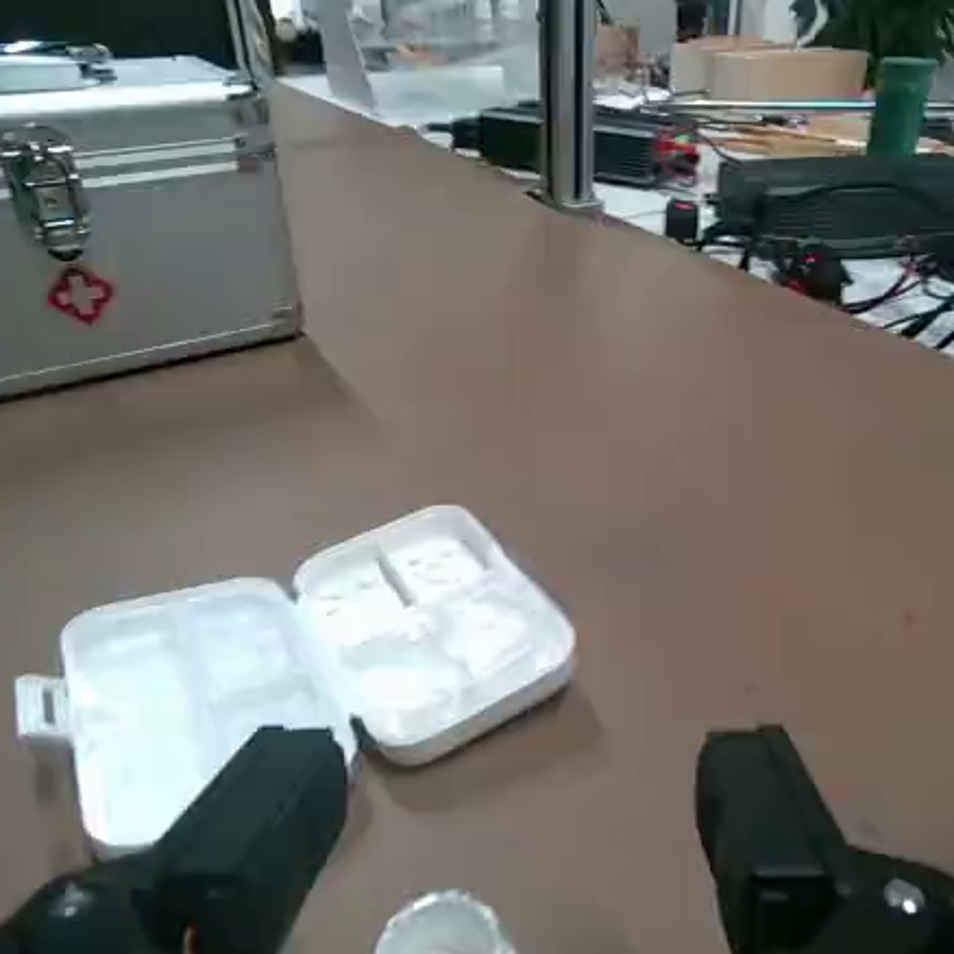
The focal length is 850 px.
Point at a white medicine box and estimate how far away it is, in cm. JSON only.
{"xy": [310, 667], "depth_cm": 28.9}
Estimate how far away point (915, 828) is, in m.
0.253
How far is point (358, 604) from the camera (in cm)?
31.5
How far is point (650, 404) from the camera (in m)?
0.485
